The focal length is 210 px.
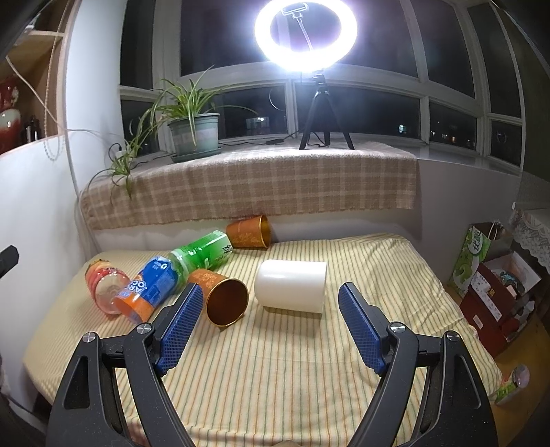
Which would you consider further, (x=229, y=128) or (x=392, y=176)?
(x=229, y=128)

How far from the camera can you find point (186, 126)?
1.535 ft

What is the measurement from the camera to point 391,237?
0.441 meters

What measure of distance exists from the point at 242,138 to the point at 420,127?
118.0 centimetres

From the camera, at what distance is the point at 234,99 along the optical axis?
3.417 ft

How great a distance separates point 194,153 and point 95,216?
368mm

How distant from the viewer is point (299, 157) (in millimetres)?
413

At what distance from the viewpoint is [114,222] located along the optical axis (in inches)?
19.01

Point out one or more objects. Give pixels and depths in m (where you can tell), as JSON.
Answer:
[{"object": "ring light", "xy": [305, 31]}, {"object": "white cup", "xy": [291, 286], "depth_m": 0.268}, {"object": "potted plant", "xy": [193, 133], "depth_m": 0.414}, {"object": "orange-gold cup", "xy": [222, 296], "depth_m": 0.300}]

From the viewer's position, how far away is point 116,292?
280mm

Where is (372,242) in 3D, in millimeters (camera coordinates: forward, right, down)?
(426, 222, 32)

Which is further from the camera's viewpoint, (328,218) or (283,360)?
(328,218)

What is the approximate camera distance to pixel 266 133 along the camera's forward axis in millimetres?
1134

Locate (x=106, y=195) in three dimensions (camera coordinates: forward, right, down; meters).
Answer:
(0.447, -0.453, -0.091)

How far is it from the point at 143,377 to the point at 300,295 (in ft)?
0.780

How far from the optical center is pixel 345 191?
0.439 metres

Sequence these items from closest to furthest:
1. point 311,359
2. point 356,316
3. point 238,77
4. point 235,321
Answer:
point 356,316
point 311,359
point 235,321
point 238,77

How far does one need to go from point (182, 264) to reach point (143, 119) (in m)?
0.359
